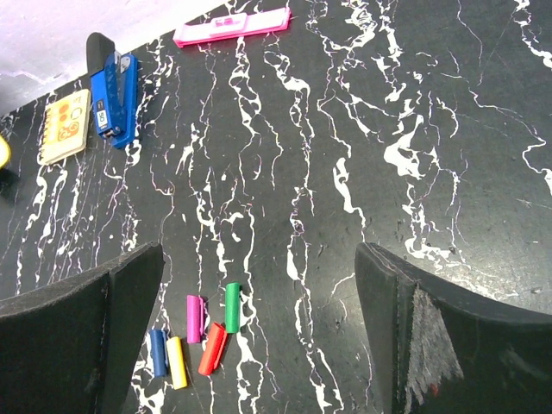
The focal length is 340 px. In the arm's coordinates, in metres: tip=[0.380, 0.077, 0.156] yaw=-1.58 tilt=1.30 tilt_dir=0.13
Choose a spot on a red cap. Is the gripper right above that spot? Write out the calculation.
Red cap: at (217, 335)
Where the gripper would land: (338, 291)
Gap right in the picture ≈ -0.104 m
Gap up in the picture ≈ -0.031 m
Picture right, in the arm's axes = (cos(yaw), sin(yaw)) = (cos(-1.58), sin(-1.58)) = (-0.009, -1.000)
Picture up, in the arm's axes = (-sin(yaw), cos(yaw)) = (1.000, -0.009)
Move = gap right × picture right + gap up × picture up = -0.104 × (-0.009, -1.000) + (-0.031) × (1.000, -0.009) = (-0.030, 0.104) m
New position = tip + move = (0.380, 0.077) + (-0.030, 0.104) = (0.350, 0.181) m
Distance to move = √((-0.030)² + 0.104²) = 0.108 m
Lined up (within 0.02 m)? 0.108 ≥ 0.02, so no
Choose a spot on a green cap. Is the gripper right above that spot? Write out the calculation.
Green cap: at (233, 288)
Where the gripper would land: (338, 291)
Gap right in the picture ≈ -0.089 m
Gap up in the picture ≈ 0.008 m
Picture right, in the arm's axes = (cos(yaw), sin(yaw)) = (cos(-1.58), sin(-1.58)) = (-0.009, -1.000)
Picture up, in the arm's axes = (-sin(yaw), cos(yaw)) = (1.000, -0.009)
Move = gap right × picture right + gap up × picture up = -0.089 × (-0.009, -1.000) + 0.008 × (1.000, -0.009) = (0.009, 0.089) m
New position = tip + move = (0.380, 0.077) + (0.009, 0.089) = (0.389, 0.166) m
Distance to move = √(0.009² + 0.089²) = 0.089 m
Lined up (within 0.02 m)? 0.089 ≥ 0.02, so no
